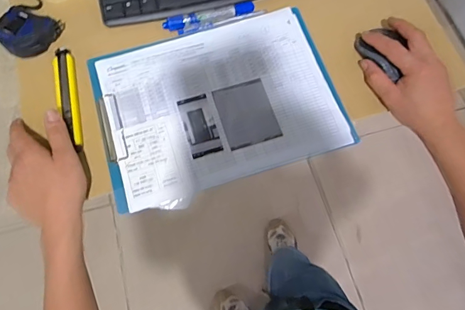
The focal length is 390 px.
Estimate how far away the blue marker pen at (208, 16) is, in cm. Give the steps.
Edges: (162, 26), (255, 7)
Physical span parallel to the image plane ≈ 13.8 cm
Span in the image = sqrt((255 - 162)^2 + (26 - 7)^2) = 95 px
Depth = focal length * physical span / span in the image = 390 * 13.8 / 95 = 56.7 cm
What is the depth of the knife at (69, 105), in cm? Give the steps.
Edges: (64, 48), (76, 150)
Physical span parallel to the image plane ≈ 13.7 cm
Span in the image = sqrt((76 - 64)^2 + (150 - 48)^2) = 103 px
Depth = focal length * physical span / span in the image = 390 * 13.7 / 103 = 51.9 cm
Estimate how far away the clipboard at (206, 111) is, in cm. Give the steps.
Edges: (104, 146), (333, 84)
Physical span parallel to the image plane ≈ 32.1 cm
Span in the image = sqrt((333 - 104)^2 + (146 - 84)^2) = 237 px
Depth = focal length * physical span / span in the image = 390 * 32.1 / 237 = 52.8 cm
